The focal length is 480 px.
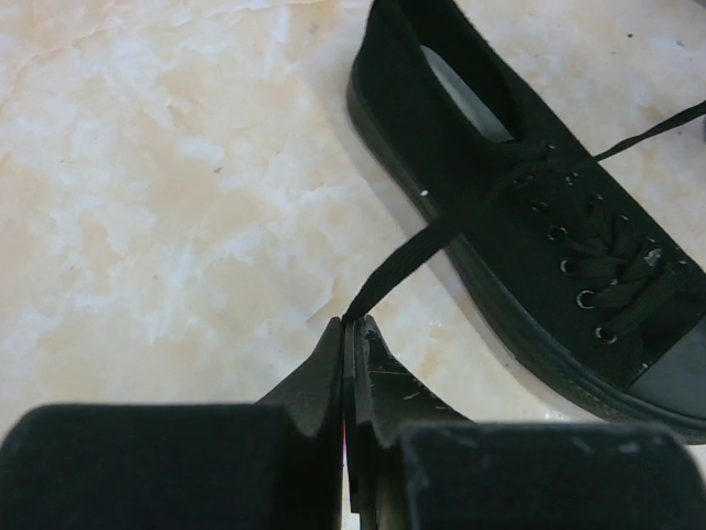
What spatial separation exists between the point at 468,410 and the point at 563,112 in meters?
0.176

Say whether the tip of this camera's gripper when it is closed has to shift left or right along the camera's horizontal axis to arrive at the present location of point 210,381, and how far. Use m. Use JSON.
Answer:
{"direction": "left", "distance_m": 0.069}

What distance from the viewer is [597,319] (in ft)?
0.683

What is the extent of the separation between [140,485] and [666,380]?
8.93 inches

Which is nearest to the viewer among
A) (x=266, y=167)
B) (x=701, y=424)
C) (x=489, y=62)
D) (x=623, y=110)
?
(x=701, y=424)

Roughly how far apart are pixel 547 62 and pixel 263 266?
20.4cm

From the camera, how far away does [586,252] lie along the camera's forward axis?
20.5 centimetres

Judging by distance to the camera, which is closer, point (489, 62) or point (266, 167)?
point (489, 62)

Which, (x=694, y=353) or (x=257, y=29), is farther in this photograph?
(x=257, y=29)

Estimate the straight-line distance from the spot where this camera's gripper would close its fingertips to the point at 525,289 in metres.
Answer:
0.103

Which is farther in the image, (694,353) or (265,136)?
(265,136)

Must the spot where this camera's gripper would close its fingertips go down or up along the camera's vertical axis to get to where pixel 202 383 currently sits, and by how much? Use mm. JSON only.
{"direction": "down", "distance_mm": 37}

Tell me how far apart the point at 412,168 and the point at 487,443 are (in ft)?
0.674

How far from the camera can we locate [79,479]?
1.24 inches

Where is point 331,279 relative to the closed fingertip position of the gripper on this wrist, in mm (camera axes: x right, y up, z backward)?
(-11, 12, -94)

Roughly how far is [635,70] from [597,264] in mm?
154

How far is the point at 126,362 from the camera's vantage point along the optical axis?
0.227 meters

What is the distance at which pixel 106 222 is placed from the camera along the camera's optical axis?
241 mm

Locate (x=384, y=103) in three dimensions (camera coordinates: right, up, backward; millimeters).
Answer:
(15, 78, -231)

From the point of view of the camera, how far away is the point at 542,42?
0.926 feet

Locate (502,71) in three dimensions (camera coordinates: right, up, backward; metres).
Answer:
(0.071, 0.092, -0.224)

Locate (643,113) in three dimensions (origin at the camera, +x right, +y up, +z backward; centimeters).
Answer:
(17.0, 8.9, -27.7)

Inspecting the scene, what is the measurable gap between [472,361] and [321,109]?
0.156m

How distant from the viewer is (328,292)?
242mm

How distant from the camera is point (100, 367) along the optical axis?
22.6 centimetres

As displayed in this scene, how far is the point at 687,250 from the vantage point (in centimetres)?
26.0

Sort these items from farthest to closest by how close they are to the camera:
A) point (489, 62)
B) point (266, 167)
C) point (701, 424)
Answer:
point (266, 167) → point (489, 62) → point (701, 424)
